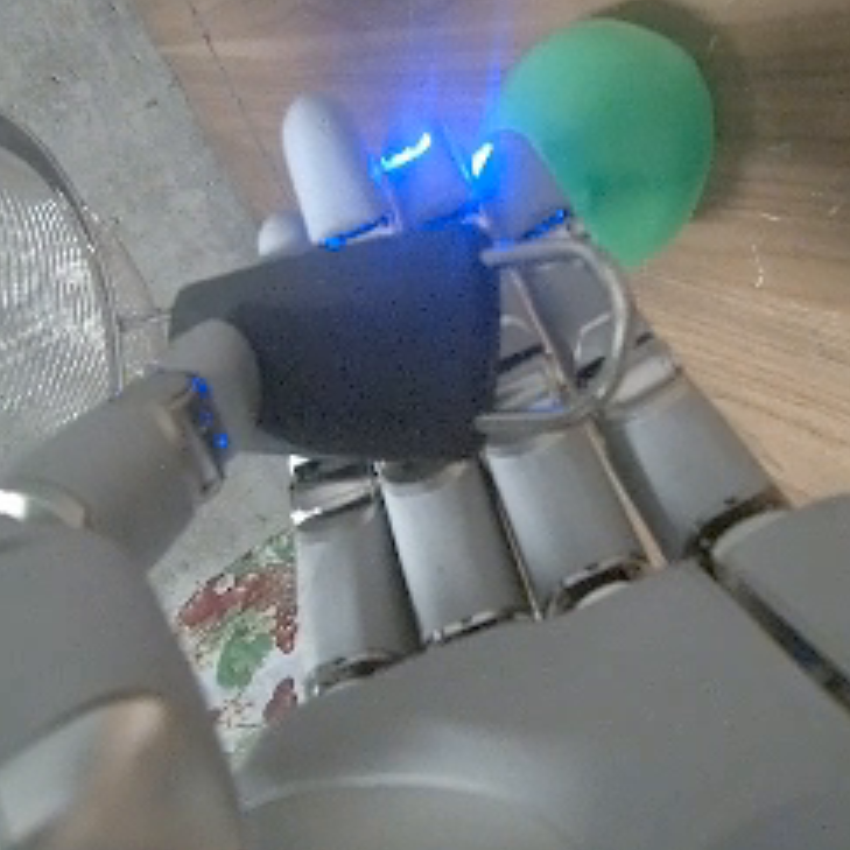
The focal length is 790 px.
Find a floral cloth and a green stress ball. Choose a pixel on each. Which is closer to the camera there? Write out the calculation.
Floral cloth: at (236, 624), depth ≈ 96.4 cm
Green stress ball: at (606, 103), depth ≈ 21.2 cm
Comparison: 21.2 < 96.4
Answer: green stress ball
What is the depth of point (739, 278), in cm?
27.4
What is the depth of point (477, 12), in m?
0.320
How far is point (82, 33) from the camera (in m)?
0.843
